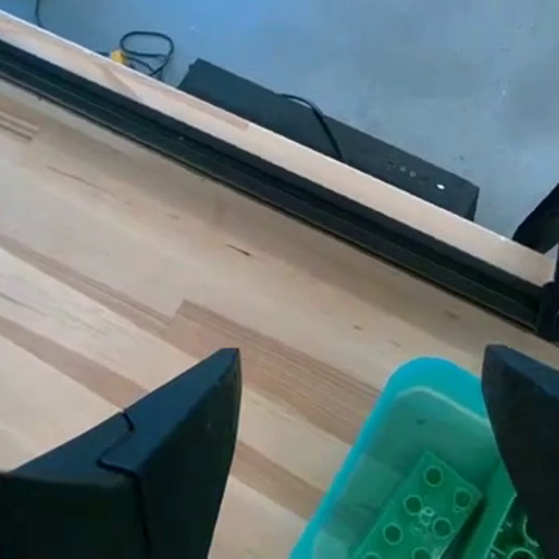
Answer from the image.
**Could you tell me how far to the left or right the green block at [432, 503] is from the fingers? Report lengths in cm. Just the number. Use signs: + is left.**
-4.3

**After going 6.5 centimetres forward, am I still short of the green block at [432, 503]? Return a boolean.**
true

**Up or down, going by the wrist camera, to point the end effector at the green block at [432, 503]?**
down

